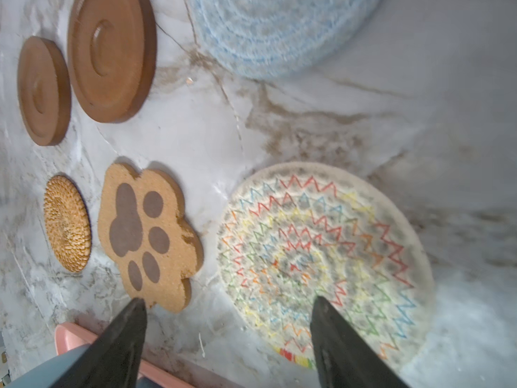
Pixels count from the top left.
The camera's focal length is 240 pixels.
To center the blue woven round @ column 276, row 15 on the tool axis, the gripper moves 23 mm right and 101 mm up.
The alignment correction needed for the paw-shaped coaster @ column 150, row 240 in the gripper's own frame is 64 mm left and 41 mm down.
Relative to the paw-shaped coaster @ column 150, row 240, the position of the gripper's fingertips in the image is lower.
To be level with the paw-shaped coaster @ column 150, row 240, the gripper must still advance 85 mm.
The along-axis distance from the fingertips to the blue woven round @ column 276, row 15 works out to 73 mm.
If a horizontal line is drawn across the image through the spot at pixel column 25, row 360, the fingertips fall above it.
